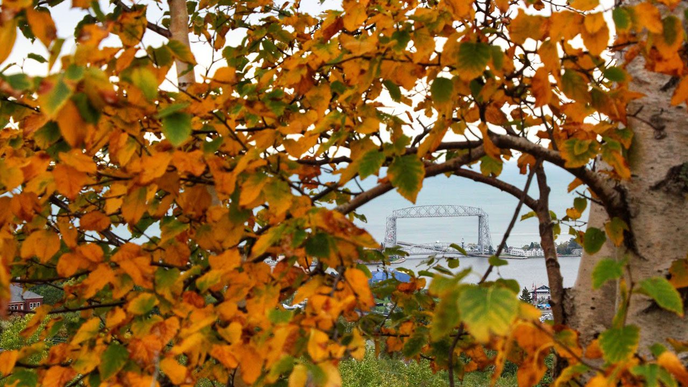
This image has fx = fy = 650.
Question: Does the green leaf at (487, 310) fit in 7 centimetres of space side to side? Write 1 for yes and 0 for no.
Answer: 1

Question: Which one is closer up, the green leaf at (487, 310) or the tree branch at (428, 173)?
Answer: the green leaf

Question: Between the green leaf at (487, 310) and the tree branch at (428, 173), how far is it? Roughly is fine. Don't use digits.
Answer: fifty-six centimetres

